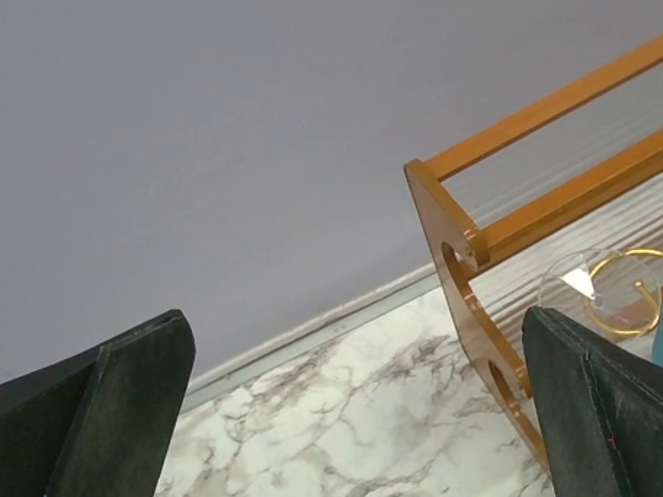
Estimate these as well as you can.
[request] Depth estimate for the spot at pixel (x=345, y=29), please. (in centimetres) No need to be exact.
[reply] about 51 centimetres
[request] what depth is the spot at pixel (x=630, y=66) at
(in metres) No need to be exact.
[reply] about 0.44 metres
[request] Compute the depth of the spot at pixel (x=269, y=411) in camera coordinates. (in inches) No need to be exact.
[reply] about 27 inches
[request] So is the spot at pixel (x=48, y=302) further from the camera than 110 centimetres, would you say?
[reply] no
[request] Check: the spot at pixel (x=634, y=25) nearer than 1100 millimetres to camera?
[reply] yes
